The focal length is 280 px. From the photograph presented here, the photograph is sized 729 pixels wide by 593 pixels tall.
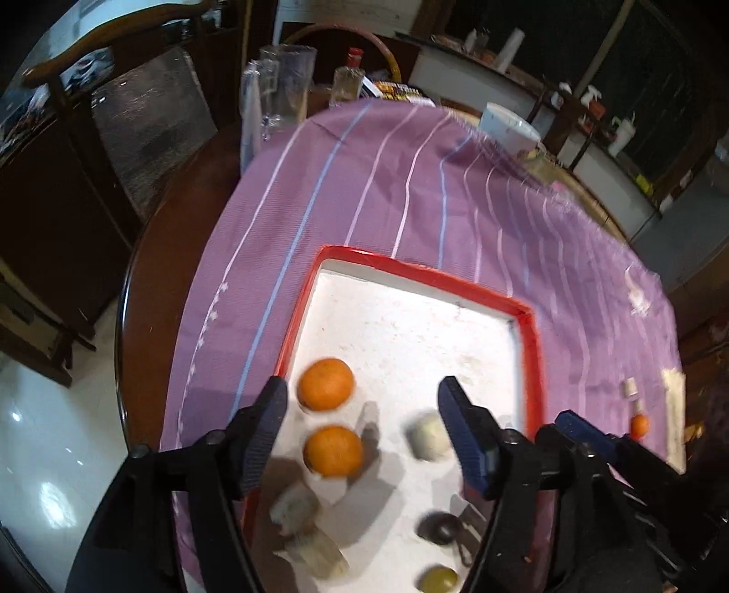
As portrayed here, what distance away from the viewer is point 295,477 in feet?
0.506

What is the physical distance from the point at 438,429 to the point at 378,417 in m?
0.046

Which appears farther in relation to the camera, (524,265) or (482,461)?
(524,265)

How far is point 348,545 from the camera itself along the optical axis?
0.451 feet

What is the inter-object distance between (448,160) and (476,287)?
20.8 cm

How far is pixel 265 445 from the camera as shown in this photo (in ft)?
0.279

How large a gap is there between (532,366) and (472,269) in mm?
108

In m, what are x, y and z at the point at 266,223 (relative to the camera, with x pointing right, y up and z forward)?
(-0.080, 0.069, 0.215)

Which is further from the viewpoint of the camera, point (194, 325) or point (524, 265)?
point (524, 265)

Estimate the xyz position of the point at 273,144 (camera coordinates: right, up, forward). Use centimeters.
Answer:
(-8.6, 15.6, 22.7)

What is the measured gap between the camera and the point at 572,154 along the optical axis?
1.039 metres

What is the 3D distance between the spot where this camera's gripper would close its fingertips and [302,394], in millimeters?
54

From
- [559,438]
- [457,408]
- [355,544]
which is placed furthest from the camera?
[355,544]

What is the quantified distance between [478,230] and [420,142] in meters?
0.131

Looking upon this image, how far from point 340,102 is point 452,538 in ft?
2.100

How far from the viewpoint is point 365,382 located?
196 mm

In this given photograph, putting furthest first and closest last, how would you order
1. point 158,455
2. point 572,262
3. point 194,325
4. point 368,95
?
point 368,95 > point 572,262 > point 194,325 > point 158,455

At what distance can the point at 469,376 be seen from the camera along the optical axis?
0.216 meters

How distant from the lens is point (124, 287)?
0.211m

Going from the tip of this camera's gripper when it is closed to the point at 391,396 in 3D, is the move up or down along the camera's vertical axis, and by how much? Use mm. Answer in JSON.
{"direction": "down", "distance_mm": 30}

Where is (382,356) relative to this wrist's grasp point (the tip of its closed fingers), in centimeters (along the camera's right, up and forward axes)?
(1.5, -0.2, 7.7)

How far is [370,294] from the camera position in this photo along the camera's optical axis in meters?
0.229

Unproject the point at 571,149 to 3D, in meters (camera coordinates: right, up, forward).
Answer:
(1.126, 0.851, 1.020)

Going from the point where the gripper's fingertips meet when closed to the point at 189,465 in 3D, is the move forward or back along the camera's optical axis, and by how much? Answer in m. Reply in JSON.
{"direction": "back", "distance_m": 0.071}

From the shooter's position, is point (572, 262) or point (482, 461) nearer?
point (482, 461)

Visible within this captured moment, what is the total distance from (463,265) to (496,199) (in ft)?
0.605

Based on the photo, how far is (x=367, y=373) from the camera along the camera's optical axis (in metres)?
0.199
